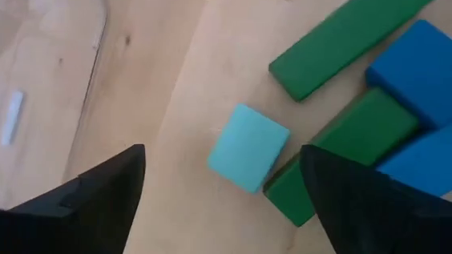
Checking alignment with the green bar located at 353,33: does the arm go left or right?
A) right B) left
A) right
With depth held fixed, what translation aligns the gripper with the blue block located at 421,65?
A) left by 86 millimeters; up by 38 millimeters B) right by 86 millimeters; down by 38 millimeters C) right by 86 millimeters; up by 38 millimeters D) left by 86 millimeters; down by 38 millimeters
C) right by 86 millimeters; up by 38 millimeters
In the camera on the hand, the green bar located at 353,33 is how much up or down from the gripper center line?
A) up by 51 millimeters B) down by 51 millimeters
A) up by 51 millimeters
Is the small teal block located at 248,147 left or right of the gripper, and by how much?
right by 15 millimeters
